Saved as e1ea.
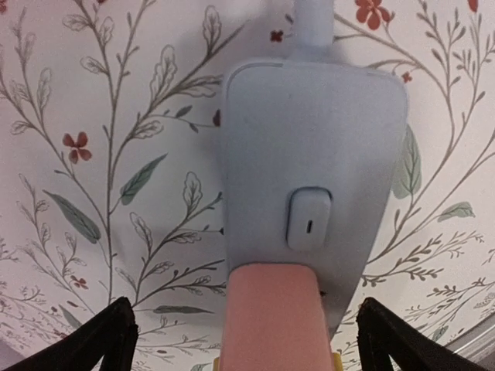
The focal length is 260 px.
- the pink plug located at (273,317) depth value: 5 centimetres
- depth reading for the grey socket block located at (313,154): 6 centimetres
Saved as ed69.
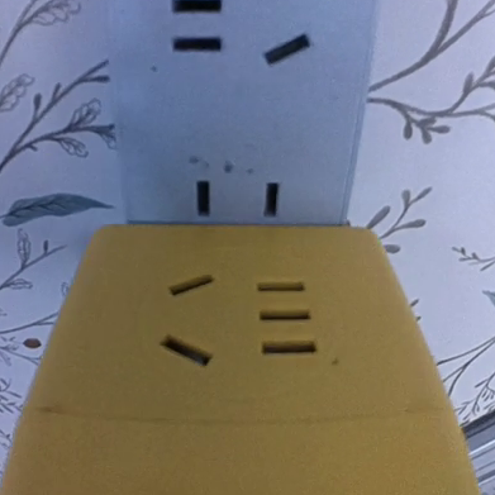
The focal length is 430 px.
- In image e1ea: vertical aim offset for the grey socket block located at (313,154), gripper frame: 7 centimetres up
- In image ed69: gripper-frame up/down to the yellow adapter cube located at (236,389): 5 centimetres up
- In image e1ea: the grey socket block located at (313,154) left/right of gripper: right
